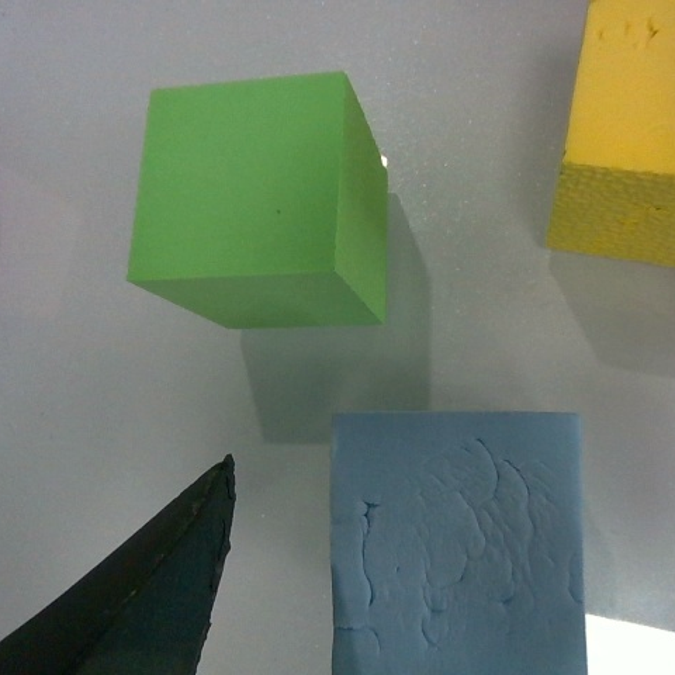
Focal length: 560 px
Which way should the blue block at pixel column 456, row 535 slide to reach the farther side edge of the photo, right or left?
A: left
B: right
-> A
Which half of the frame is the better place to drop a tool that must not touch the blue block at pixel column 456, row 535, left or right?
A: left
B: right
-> A
